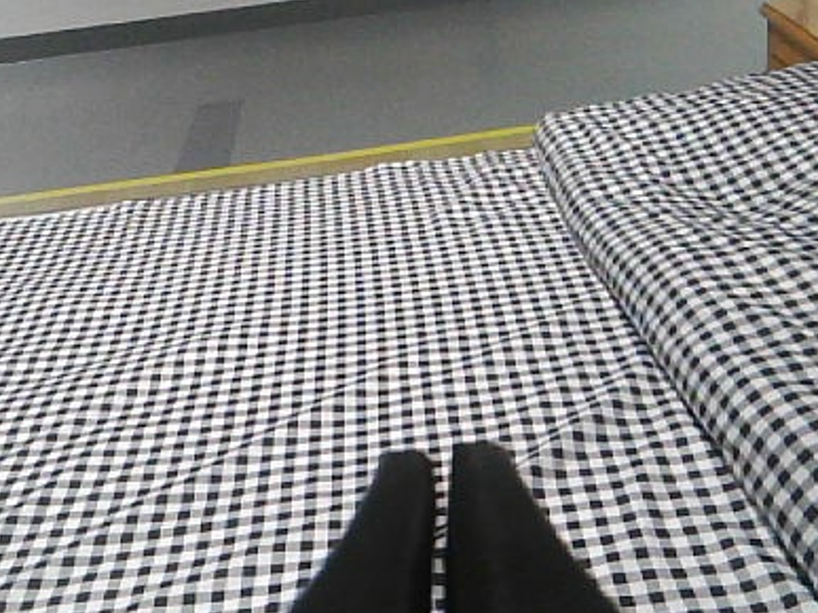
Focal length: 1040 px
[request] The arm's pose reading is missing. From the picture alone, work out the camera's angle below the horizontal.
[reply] about 28 deg
